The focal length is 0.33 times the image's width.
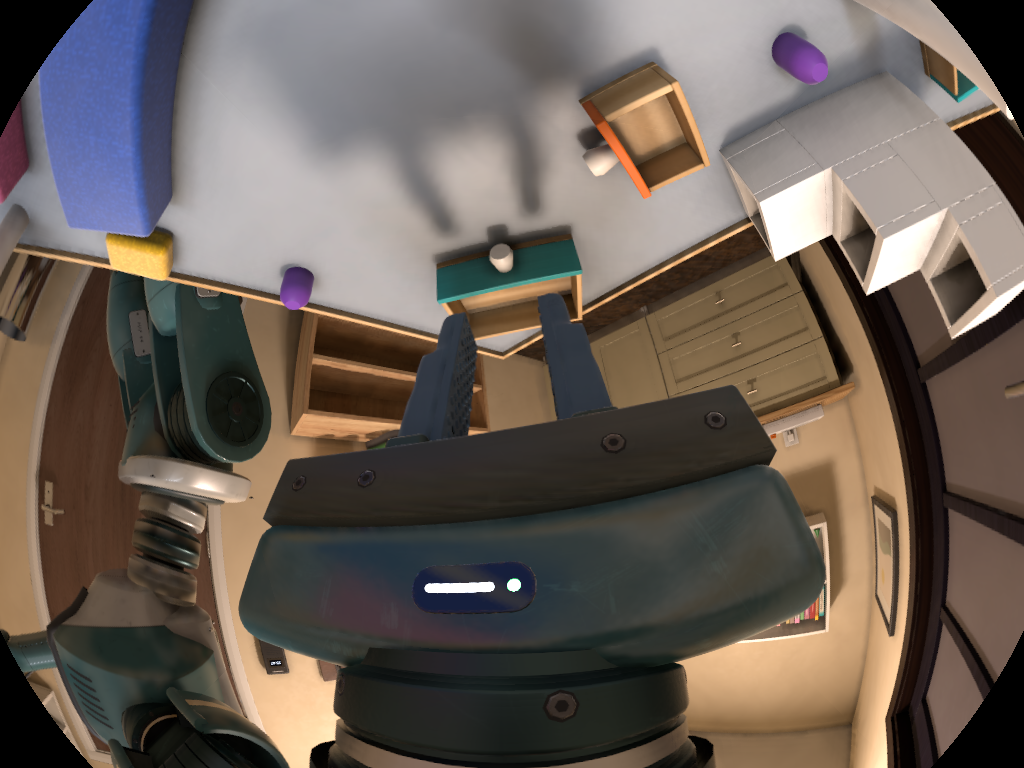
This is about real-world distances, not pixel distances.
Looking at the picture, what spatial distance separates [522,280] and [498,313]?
2.36 inches

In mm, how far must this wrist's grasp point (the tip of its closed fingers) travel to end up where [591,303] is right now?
109

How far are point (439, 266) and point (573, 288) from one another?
0.261 feet

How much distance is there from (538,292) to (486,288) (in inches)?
2.20

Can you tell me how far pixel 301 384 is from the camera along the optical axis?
100.4 centimetres

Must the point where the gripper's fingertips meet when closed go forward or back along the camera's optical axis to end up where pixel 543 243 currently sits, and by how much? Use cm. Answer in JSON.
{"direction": "forward", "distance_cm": 2.0}

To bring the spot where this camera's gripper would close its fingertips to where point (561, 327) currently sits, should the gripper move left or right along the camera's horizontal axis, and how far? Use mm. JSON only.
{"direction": "right", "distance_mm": 20}

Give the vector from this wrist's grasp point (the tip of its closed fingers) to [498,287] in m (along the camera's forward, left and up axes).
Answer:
(0.017, 0.004, 0.021)

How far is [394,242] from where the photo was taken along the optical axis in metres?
0.158

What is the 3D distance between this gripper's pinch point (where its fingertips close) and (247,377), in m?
0.355

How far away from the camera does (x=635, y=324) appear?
179.5cm

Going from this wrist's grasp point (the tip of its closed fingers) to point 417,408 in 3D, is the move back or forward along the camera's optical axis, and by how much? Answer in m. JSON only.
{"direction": "back", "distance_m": 0.050}

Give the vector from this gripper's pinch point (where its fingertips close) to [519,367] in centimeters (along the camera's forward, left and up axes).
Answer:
(203.2, -5.0, 7.8)

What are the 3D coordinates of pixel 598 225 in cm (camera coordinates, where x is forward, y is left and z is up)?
(16.5, -4.6, 8.4)

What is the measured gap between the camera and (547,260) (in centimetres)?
16.6

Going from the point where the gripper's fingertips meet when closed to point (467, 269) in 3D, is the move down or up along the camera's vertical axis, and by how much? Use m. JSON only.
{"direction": "up", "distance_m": 0.033}

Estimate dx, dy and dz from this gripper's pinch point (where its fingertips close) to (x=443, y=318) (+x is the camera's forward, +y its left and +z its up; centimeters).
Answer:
(8.6, 4.6, 1.9)

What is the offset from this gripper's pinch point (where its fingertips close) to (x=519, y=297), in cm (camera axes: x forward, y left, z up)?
(6.6, -0.7, 2.9)

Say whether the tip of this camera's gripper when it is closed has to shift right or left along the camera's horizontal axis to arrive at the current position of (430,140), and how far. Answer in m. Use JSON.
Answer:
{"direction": "left", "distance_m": 0.029}

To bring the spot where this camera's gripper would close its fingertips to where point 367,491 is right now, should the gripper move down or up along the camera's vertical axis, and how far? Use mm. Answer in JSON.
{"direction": "down", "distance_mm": 49}
